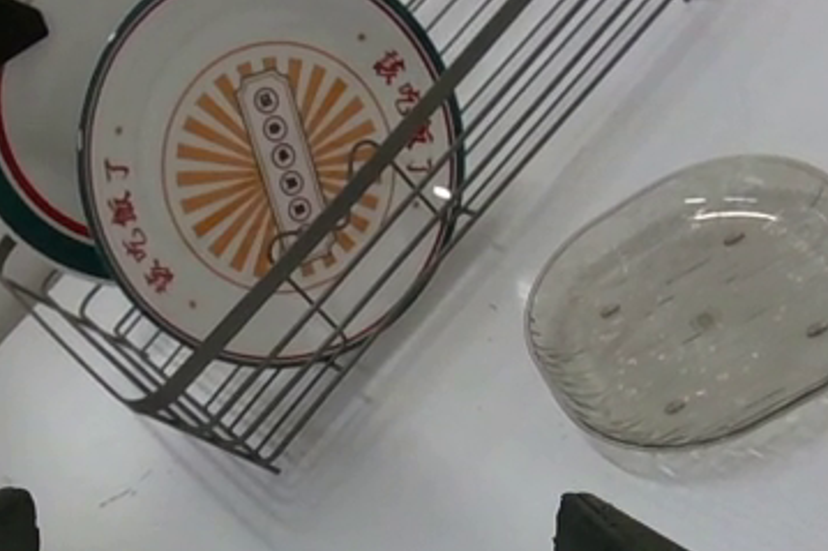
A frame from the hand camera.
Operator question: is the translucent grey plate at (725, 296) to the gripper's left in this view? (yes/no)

no

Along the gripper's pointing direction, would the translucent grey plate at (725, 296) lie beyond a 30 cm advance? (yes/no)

no

